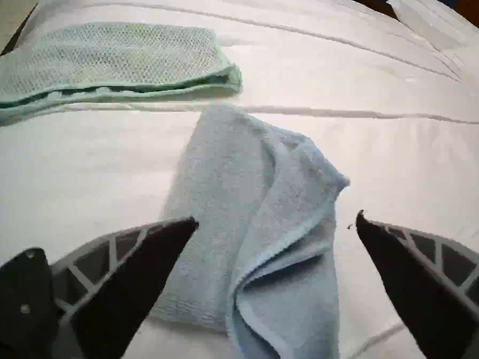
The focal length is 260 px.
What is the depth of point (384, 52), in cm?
62.1
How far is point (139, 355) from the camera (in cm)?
10.4
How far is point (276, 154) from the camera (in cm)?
18.3
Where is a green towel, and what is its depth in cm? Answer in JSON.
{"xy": [102, 58], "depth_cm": 23.2}
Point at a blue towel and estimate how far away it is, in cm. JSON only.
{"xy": [258, 223], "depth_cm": 14.6}
